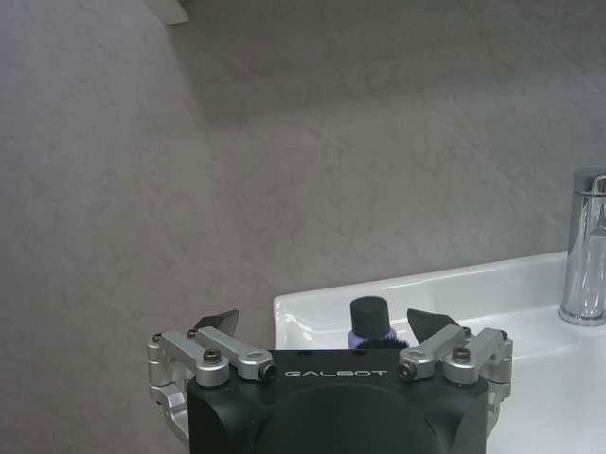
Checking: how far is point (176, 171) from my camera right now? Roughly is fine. 48 cm
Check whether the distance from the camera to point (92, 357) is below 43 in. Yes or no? Yes
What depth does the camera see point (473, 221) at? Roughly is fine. 51 cm
